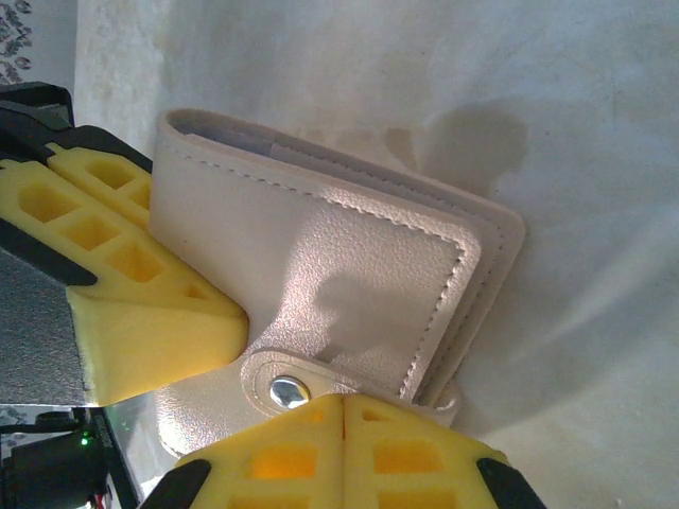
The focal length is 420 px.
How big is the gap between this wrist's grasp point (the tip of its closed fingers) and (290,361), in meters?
0.017

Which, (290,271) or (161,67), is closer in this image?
(290,271)

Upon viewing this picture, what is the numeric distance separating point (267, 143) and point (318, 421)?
0.200 ft

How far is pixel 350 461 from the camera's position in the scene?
6.3cm

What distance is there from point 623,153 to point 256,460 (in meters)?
0.082

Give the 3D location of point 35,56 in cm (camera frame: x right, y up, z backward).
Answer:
(-35.8, 23.8, -48.6)

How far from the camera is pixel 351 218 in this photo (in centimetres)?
7.7

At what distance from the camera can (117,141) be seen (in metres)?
0.122

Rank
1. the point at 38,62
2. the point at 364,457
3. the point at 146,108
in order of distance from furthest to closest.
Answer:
the point at 38,62
the point at 146,108
the point at 364,457

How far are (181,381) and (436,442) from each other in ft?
0.256

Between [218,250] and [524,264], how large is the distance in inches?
2.57

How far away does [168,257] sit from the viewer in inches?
3.90

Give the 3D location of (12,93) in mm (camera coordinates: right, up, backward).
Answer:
(-101, 51, -127)

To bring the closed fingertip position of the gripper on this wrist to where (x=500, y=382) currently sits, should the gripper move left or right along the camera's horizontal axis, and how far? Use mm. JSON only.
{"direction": "right", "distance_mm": 34}

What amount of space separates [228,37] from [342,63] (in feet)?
0.272

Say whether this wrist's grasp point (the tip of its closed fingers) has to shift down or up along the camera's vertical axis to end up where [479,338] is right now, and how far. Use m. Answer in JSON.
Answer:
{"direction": "up", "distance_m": 0.017}

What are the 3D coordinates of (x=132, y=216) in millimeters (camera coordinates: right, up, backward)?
(-52, 10, -103)

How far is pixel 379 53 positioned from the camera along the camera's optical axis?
0.114 m

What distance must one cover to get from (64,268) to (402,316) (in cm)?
6.8

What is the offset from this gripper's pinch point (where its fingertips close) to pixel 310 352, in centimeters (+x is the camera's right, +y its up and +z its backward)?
(-0.7, 1.4, -0.2)

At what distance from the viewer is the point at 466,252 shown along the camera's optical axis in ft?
0.237

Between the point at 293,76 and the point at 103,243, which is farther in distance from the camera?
the point at 293,76

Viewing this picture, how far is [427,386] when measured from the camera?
0.092 m

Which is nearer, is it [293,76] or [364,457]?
[364,457]

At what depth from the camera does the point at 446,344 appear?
8.8 cm

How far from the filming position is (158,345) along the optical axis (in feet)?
0.305

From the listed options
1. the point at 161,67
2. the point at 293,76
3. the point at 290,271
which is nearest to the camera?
the point at 290,271
